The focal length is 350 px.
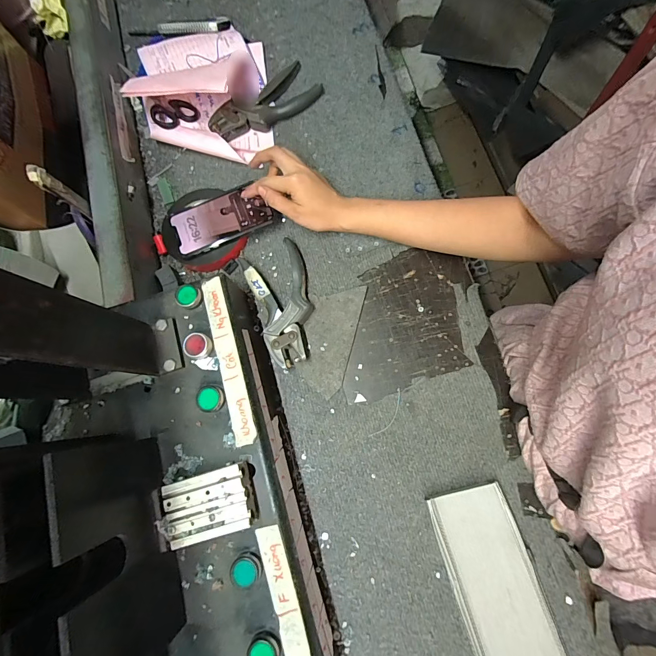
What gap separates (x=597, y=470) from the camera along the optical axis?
0.241m

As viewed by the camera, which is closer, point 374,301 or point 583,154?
point 583,154

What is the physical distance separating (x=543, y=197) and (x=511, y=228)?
8.3 cm

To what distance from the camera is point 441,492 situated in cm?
40.6

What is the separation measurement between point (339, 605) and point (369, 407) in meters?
0.224

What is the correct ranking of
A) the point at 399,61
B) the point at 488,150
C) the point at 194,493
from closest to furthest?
the point at 194,493 < the point at 488,150 < the point at 399,61

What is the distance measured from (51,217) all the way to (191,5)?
454mm

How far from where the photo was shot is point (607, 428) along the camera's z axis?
22.0 cm

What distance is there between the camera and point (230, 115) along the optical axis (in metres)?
0.519

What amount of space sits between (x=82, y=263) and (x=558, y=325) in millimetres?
578

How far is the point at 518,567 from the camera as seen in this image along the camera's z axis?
0.364 meters

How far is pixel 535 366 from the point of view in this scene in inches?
13.56

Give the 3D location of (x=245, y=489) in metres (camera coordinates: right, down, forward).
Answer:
(-0.081, 0.158, 0.337)

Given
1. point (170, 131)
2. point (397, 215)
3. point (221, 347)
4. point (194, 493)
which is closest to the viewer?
point (194, 493)

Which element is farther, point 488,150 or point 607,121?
point 488,150

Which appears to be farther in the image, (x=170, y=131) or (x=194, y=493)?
(x=170, y=131)

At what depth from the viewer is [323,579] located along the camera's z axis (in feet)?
1.321

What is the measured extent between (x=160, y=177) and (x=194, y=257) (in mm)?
168

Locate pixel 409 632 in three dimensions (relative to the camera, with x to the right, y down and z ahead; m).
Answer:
(0.090, 0.335, 0.381)

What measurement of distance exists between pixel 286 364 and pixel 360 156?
0.325 m

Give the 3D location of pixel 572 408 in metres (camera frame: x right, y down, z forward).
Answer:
(0.180, 0.060, 0.255)

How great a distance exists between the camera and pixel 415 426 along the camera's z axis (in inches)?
16.86

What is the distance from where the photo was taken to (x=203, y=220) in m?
0.477
